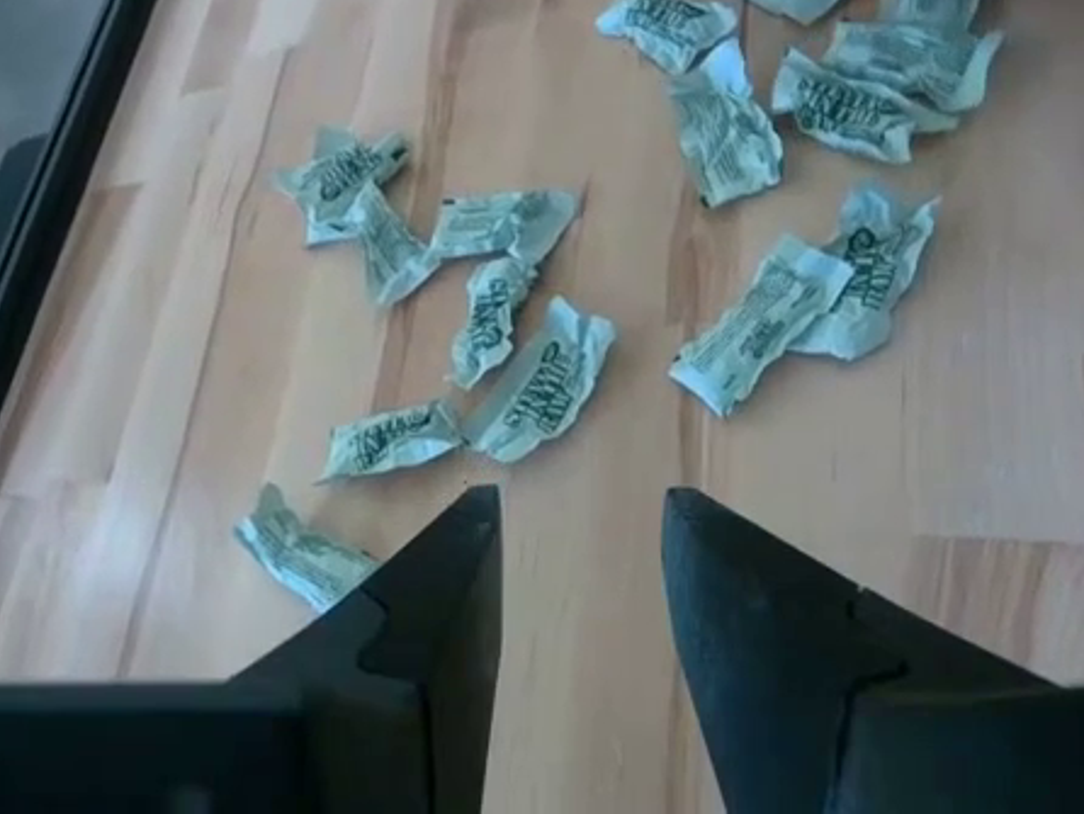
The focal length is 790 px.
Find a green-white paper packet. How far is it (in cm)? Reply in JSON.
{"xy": [800, 278], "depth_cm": 22.8}
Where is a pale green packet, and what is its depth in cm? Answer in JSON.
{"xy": [885, 232], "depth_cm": 22.6}
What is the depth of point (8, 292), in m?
0.404
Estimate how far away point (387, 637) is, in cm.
6.5
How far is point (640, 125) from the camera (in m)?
0.285
